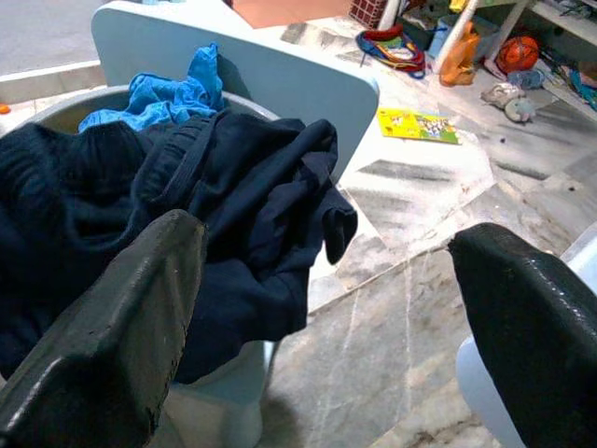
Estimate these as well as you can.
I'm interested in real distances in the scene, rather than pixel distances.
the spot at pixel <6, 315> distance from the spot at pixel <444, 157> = 52.1 inches
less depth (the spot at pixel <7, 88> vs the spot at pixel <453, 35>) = the spot at pixel <7, 88>
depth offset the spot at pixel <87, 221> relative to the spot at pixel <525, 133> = -48.4 inches
